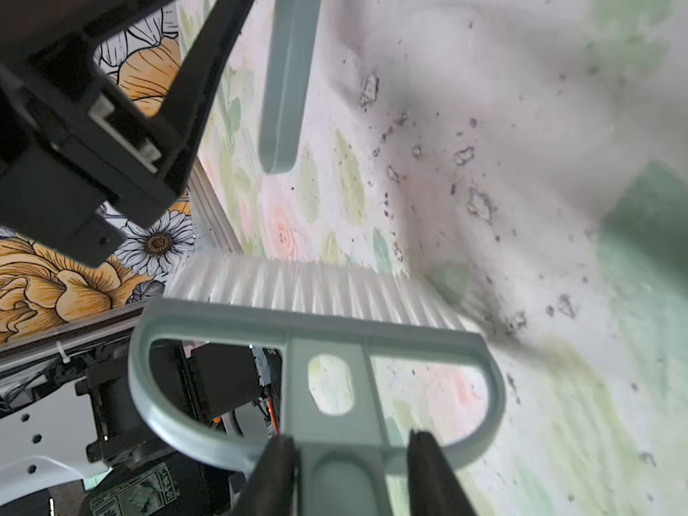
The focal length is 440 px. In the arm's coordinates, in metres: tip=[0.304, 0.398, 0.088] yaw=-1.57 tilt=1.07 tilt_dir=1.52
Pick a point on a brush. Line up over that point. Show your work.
Brush: at (318, 353)
Where the gripper would land: (376, 442)
Gap right in the picture ~ -0.029 m
Gap up in the picture ~ 0.000 m
Picture right, in the arm's axes = (cos(yaw), sin(yaw)) = (cos(-1.57), sin(-1.57)) = (0.001, -1.000)
Picture up, in the arm's axes = (-sin(yaw), cos(yaw)) = (1.000, 0.001)
Move = gap right * picture right + gap up * picture up = -0.029 * (0.001, -1.000) + 0.000 * (1.000, 0.001) = (0.000, 0.029) m
New position = tip + move = (0.304, 0.398) + (0.000, 0.029) = (0.304, 0.427) m
Length of the move = sqrt(0.000**2 + 0.029**2) = 0.029 m
Lined up already (within 0.02 m)? 0.029 >= 0.02, so no
